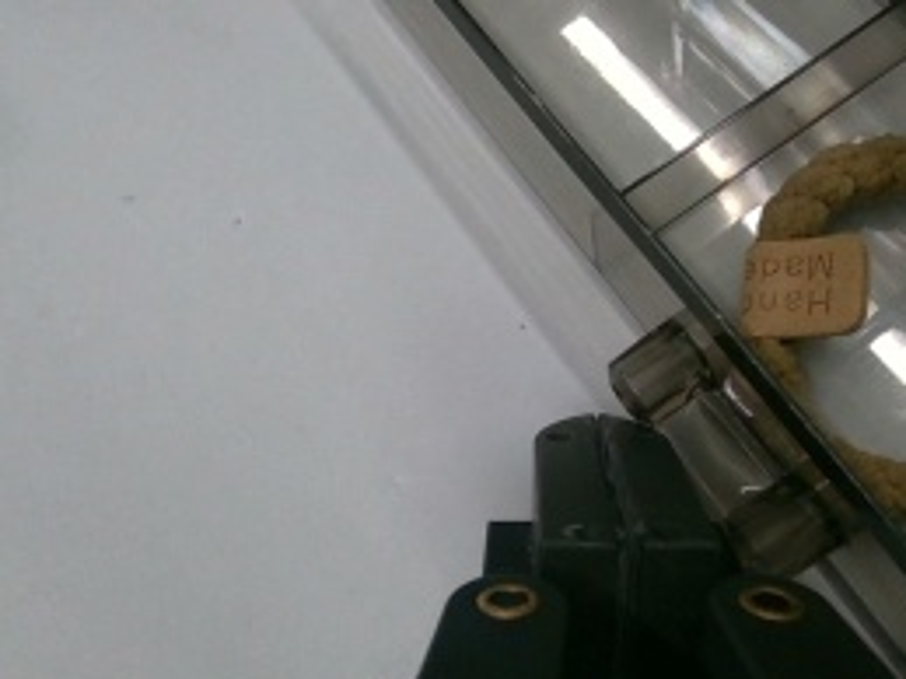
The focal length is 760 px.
The span of the small tag from edge to edge is 1.6 cm.
The distance between the lens and the small tag is 10.4 cm.
